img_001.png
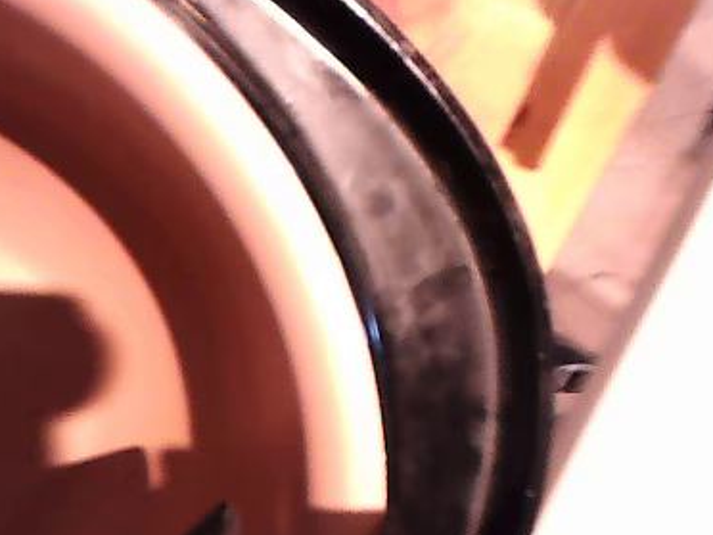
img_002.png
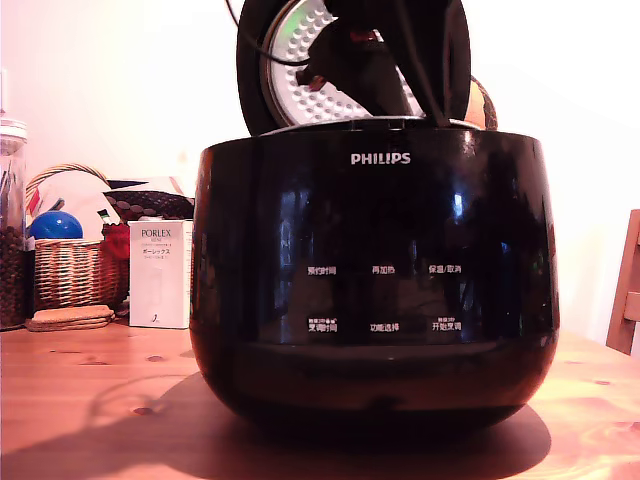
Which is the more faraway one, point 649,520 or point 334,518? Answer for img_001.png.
Point 649,520.
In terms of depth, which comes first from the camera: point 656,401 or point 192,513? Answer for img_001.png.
Point 192,513.
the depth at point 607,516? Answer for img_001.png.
0.316 metres.
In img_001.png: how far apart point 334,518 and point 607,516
0.230 metres.
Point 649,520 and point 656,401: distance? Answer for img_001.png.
0.043 metres.
